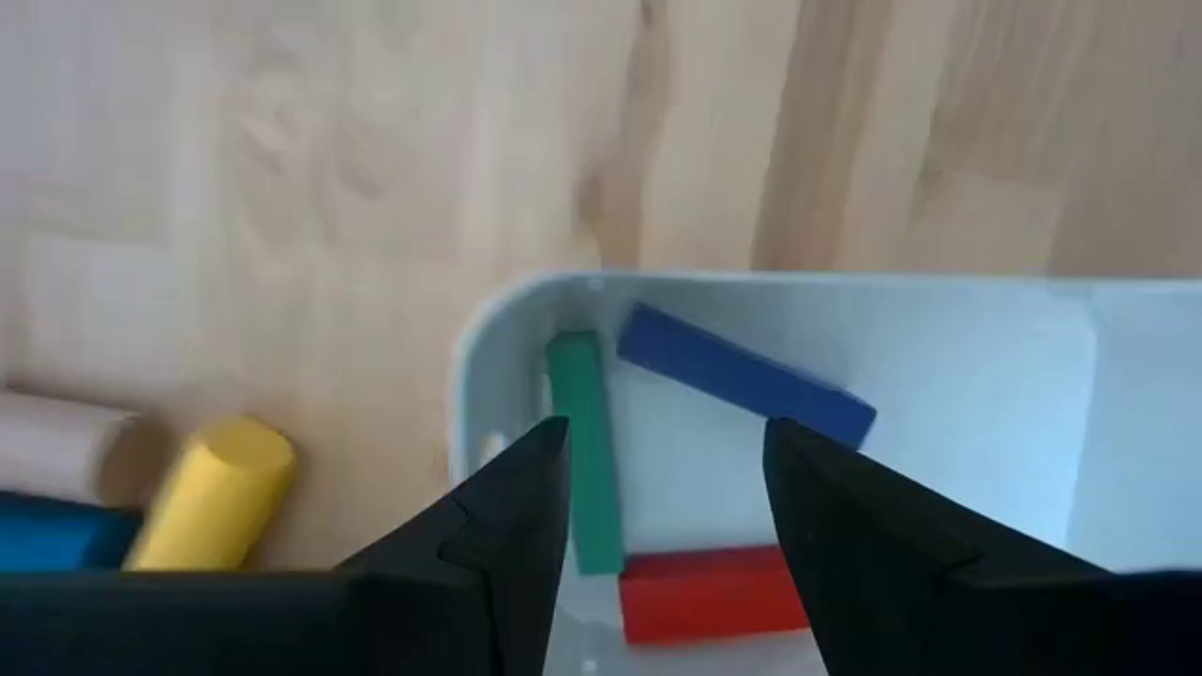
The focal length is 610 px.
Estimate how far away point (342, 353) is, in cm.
20.2
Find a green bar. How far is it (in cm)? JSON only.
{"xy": [586, 451], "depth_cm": 19.5}
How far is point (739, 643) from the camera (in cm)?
20.6
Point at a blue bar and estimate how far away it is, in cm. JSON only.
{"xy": [742, 378], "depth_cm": 19.4}
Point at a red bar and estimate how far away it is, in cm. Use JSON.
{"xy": [705, 592], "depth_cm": 19.7}
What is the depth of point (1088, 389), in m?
0.197
